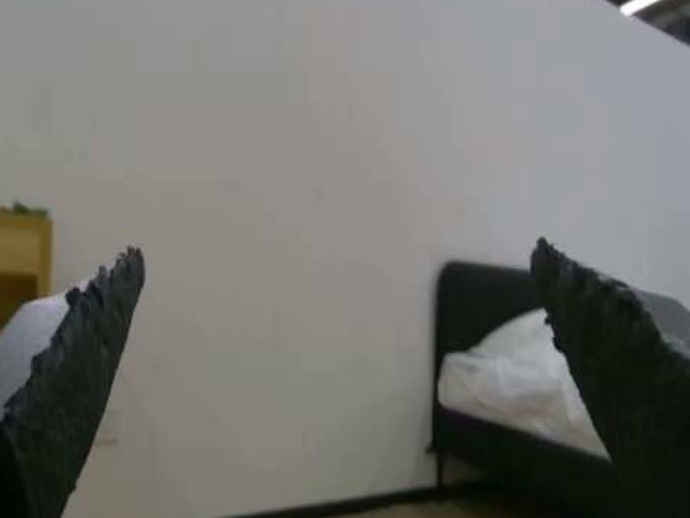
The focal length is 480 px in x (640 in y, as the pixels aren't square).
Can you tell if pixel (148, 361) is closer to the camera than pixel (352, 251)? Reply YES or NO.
YES
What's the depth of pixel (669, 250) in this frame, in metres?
3.30 meters.
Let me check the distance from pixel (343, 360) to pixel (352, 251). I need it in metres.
Estimated: 0.34 meters.
